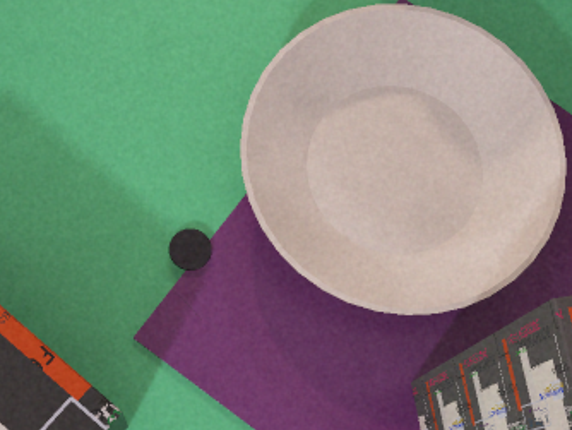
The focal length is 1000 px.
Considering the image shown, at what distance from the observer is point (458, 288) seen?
0.494 meters

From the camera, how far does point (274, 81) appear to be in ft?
1.688

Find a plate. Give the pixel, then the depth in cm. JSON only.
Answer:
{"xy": [403, 160], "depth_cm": 52.9}

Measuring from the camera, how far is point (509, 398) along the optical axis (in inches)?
14.43

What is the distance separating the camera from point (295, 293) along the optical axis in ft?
1.656

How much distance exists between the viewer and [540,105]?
0.525 m

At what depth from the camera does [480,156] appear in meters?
0.534

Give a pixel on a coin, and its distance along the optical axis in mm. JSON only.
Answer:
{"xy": [190, 249], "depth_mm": 503}

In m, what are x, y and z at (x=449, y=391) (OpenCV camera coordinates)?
(0.071, 0.077, 0.436)

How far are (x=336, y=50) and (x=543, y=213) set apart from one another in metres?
0.134

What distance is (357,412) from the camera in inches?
19.29

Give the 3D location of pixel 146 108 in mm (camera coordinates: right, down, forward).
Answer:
(-73, -55, 528)

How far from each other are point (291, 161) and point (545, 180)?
0.420ft

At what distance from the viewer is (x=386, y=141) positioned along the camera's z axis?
1.742 feet
